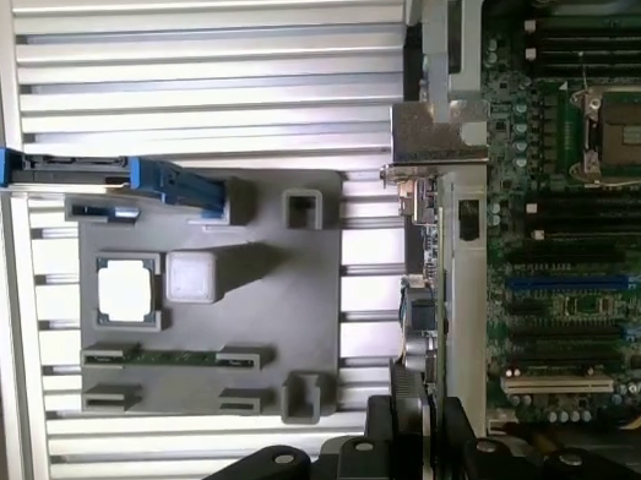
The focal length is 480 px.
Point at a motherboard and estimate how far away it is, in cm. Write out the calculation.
Location: (630, 124)
Edges: (626, 17), (626, 424)
Apparent size = 424 - 17 = 407 px
True size ~ 31.3 cm
Depth = focal length * true size / apparent size = 480 * 31.3 / 407 = 36.9 cm
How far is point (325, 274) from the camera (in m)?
0.40
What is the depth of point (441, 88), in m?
0.26
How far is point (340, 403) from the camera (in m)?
0.41
